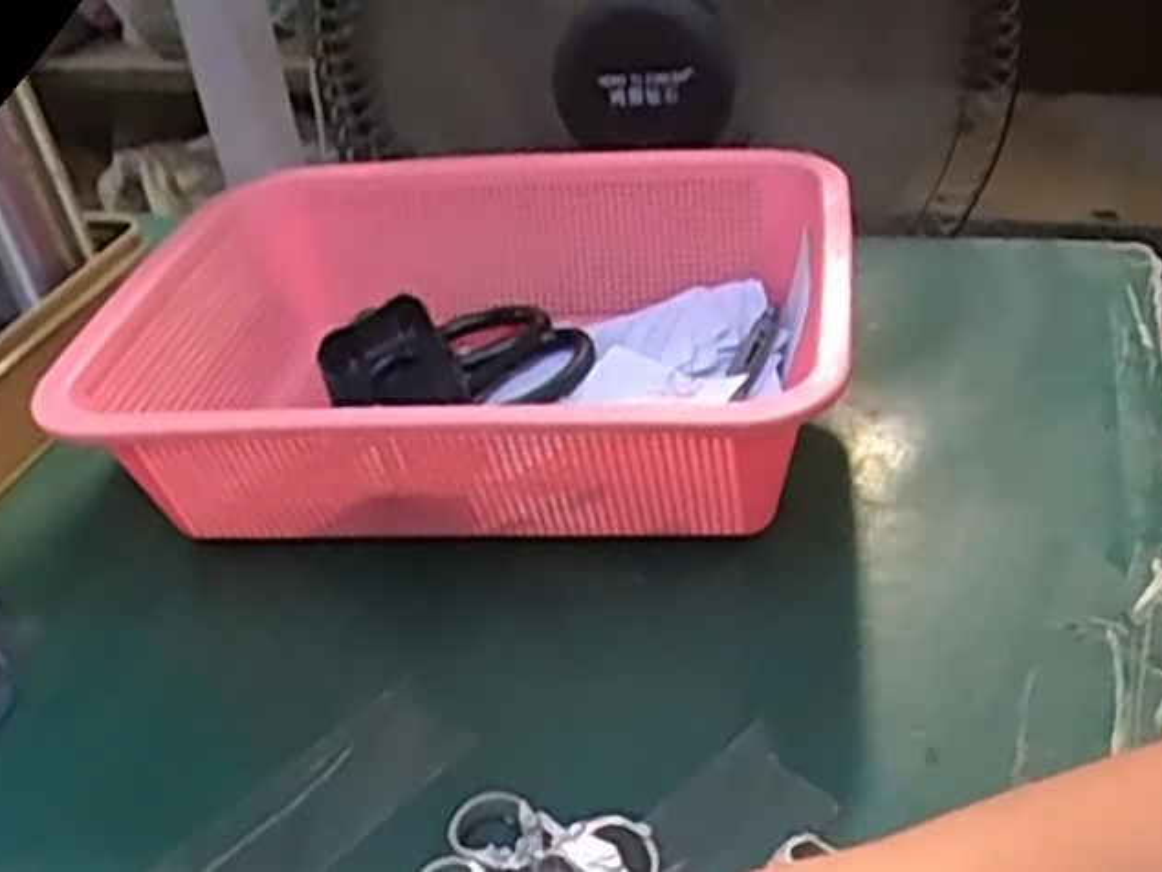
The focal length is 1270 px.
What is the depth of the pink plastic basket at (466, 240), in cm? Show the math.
Edge pixels: (35, 384), (851, 374)
Actual size ≈ 34.6 cm
Size in pixels = √((851 − 35)² + (384 − 374)²) = 816 px
Distance from the camera = focal length × actual size ÷ size in pixels = 1270 × 34.6 ÷ 816 = 53.9 cm
